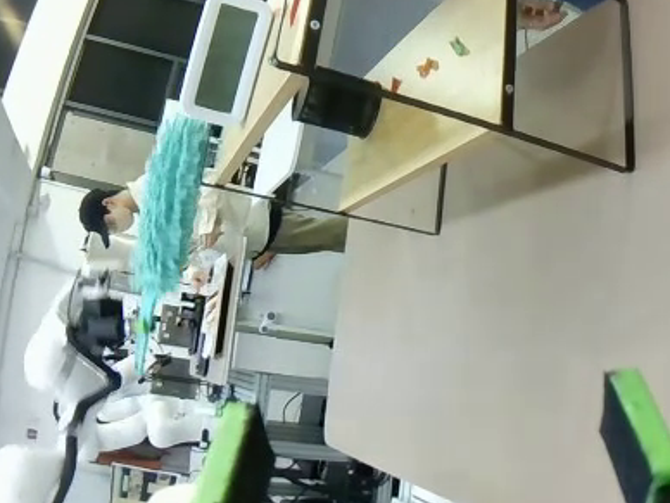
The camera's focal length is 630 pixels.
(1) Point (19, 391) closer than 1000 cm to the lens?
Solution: Yes.
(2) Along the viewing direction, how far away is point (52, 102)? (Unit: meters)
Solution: Around 5.177 m.
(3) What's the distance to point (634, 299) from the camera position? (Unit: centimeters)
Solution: About 52.3 cm from the camera.
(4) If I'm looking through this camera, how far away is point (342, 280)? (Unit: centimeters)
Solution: The depth is 127.8 cm.
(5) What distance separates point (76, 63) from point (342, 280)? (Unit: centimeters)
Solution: Looks like 511.4 cm.
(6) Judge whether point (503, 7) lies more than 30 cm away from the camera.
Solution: Yes.
